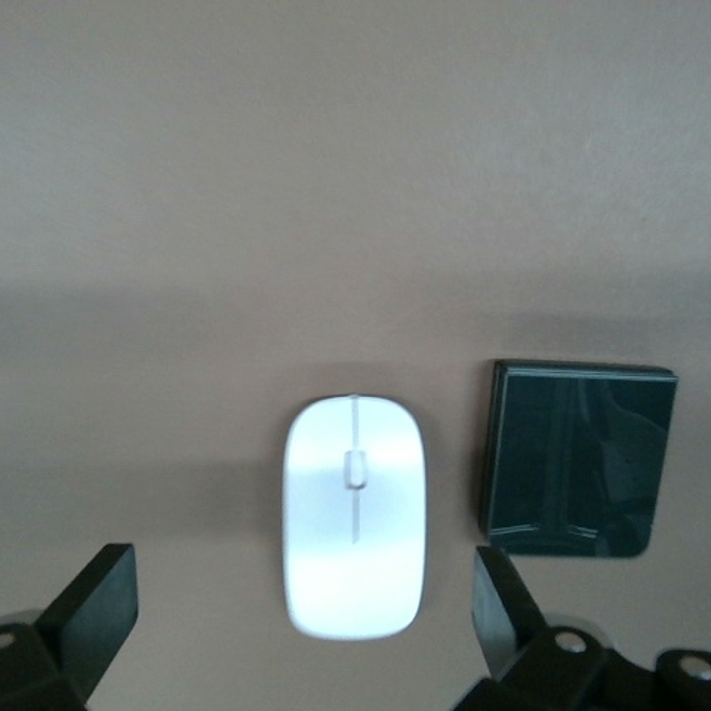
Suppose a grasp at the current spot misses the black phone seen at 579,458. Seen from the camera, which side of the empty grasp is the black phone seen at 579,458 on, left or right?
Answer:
Right.
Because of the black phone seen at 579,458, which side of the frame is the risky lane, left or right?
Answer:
Right.
